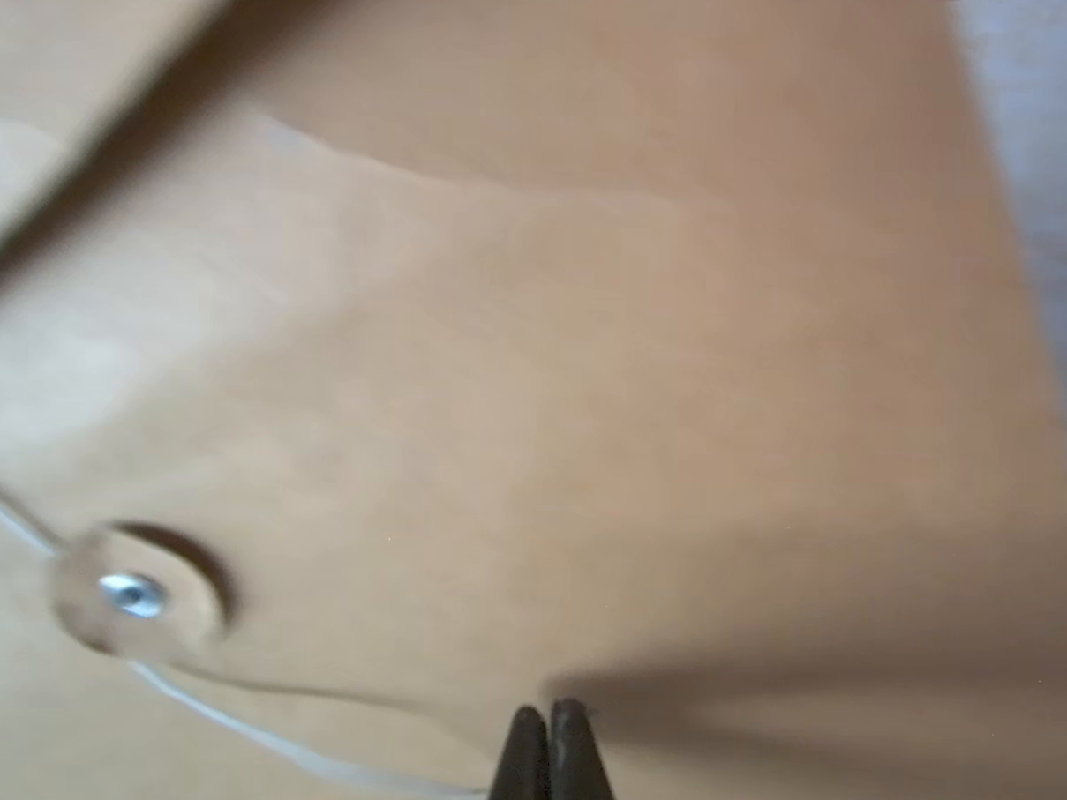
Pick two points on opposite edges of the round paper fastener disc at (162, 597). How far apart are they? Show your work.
True size ≈ 2.7 cm
Edge pixels: (52, 581), (223, 606)
Size in pixels = √((223 - 52)² + (606 - 581)²) = 173 px
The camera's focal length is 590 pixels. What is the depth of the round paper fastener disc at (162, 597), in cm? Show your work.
Distance = focal length × true size / size in pixels = 590 × 2.7 / 173 = 9.2 cm
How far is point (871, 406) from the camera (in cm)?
7.0
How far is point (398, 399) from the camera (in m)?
0.076
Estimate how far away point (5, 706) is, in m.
0.111
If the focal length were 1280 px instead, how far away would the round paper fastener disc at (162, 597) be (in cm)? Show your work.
Distance = focal length × true size / size in pixels = 1280 × 2.7 / 173 = 20.0 cm
